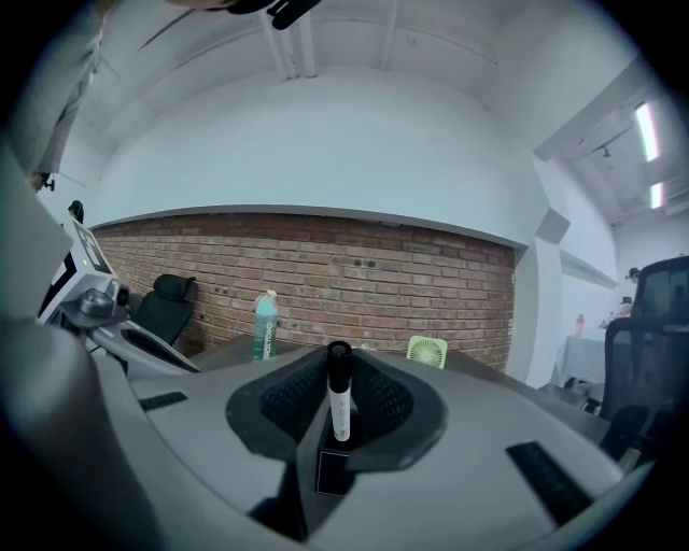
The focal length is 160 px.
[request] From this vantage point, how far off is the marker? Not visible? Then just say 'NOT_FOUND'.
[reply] That's 0.105 m.
